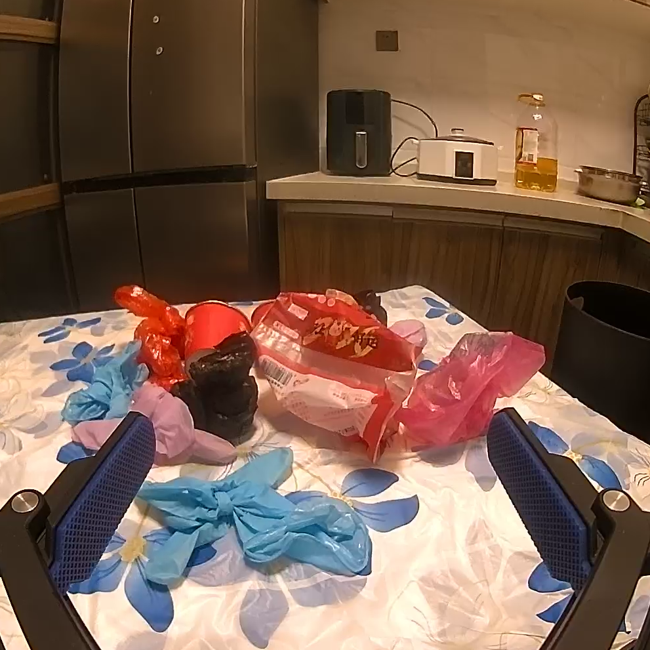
Input: If a printer prints this photo starting from its top edge, which of the knotted blue plastic glove at (319, 530) or the red cup at (210, 321) gets printed first?
Output: the red cup
Input: Would pulling the red cup at (210, 321) toward the knotted blue plastic glove at (319, 530) mean dragging it to the right in the image?
Output: yes
Input: If a flashlight at the knotted blue plastic glove at (319, 530) were aimed straight at the red cup at (210, 321), which way across the photo would its beam point, left or right?
Output: left
